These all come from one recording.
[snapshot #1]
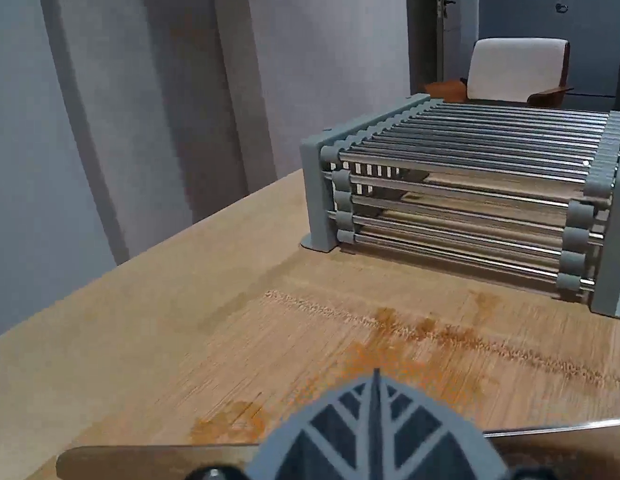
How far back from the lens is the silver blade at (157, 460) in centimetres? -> 16
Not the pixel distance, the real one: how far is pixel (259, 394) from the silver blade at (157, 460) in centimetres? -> 6
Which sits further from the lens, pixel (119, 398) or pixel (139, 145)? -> pixel (139, 145)
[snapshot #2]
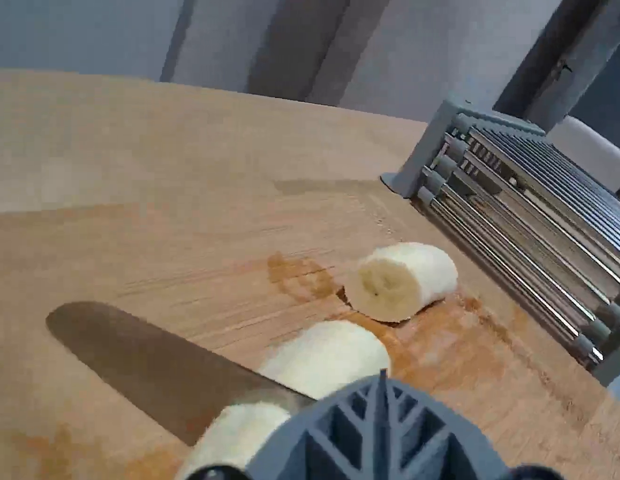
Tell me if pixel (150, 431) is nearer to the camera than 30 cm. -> yep
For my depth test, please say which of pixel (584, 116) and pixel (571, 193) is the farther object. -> pixel (584, 116)
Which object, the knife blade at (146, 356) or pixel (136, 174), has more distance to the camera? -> pixel (136, 174)
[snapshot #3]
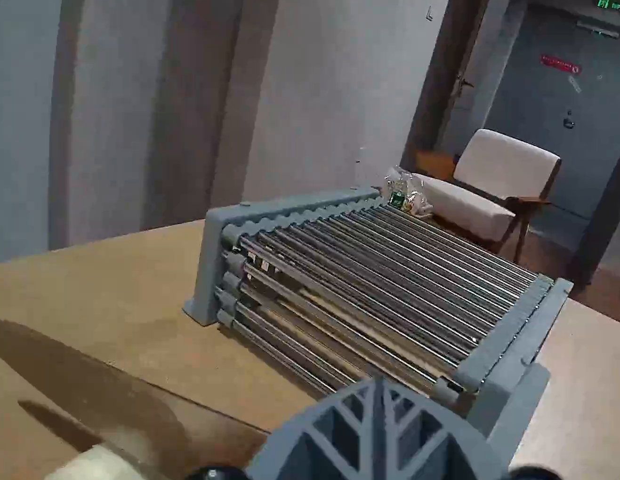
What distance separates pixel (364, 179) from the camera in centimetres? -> 312
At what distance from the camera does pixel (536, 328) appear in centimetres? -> 27
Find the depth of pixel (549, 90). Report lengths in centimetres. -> 518
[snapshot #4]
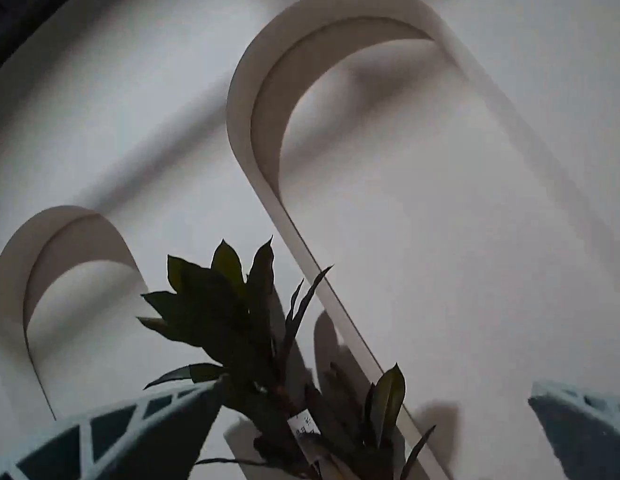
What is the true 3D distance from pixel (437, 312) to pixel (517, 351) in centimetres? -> 28
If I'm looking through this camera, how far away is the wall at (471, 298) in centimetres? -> 141
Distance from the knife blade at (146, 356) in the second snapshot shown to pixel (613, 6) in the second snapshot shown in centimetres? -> 398
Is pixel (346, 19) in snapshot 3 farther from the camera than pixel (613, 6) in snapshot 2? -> nope
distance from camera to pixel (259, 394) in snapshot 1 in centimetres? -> 21
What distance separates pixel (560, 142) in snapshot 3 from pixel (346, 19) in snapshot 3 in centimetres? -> 427
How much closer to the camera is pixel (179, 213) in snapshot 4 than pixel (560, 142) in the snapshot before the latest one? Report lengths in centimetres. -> 359
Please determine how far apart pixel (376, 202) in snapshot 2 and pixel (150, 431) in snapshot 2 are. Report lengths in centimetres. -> 22
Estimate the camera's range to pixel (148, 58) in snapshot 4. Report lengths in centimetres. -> 175
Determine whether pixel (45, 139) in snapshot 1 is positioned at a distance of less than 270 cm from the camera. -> yep
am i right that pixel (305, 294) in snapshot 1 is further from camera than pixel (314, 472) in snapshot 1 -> yep
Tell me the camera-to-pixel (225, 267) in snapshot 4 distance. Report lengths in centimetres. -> 115
